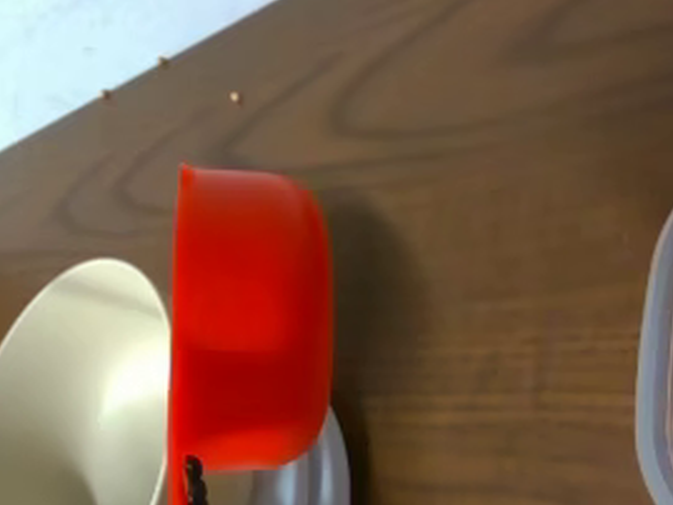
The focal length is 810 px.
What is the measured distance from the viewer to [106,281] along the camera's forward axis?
350mm

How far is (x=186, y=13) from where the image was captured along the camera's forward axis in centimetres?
54.9

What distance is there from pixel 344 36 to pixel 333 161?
8.0 cm

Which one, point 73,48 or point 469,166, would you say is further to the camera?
point 73,48

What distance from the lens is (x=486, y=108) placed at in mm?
380

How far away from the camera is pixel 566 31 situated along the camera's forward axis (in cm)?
36.8

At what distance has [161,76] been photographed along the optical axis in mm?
598

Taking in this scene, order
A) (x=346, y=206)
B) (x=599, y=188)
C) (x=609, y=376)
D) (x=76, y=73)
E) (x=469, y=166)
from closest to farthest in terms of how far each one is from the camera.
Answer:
(x=609, y=376) < (x=599, y=188) < (x=469, y=166) < (x=346, y=206) < (x=76, y=73)

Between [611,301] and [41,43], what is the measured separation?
1.532 feet

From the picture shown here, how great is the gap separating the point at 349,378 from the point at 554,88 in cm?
14.7

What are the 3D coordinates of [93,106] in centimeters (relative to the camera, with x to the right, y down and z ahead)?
(-20.2, -12.3, 66.3)

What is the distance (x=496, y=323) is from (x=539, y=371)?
0.028m

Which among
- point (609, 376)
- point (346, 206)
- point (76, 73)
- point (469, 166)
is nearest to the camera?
point (609, 376)

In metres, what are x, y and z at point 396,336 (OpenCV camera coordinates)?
(0.024, 0.036, 0.361)

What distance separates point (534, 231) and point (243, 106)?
9.08 inches

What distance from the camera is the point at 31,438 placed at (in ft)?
1.264

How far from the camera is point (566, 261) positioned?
32.4 centimetres

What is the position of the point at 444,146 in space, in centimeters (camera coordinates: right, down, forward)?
(4.6, -4.7, 38.7)

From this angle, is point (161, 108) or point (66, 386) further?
point (161, 108)

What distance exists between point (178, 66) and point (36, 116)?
195 millimetres

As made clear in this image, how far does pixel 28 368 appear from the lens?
38.1 cm

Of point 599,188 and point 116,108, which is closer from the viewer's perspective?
point 599,188

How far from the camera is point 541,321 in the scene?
1.051 feet
